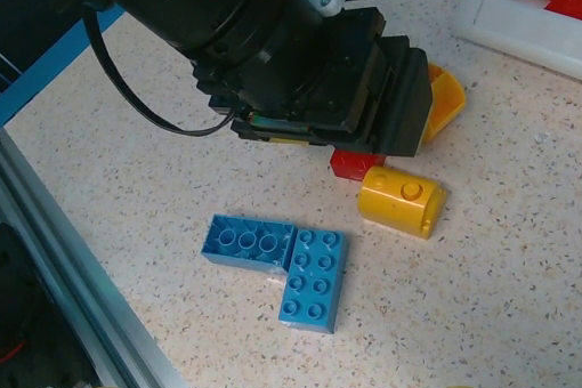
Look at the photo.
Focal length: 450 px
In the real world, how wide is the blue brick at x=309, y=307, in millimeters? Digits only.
33
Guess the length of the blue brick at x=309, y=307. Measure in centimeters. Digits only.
6.4
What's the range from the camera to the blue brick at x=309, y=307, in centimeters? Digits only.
27.3
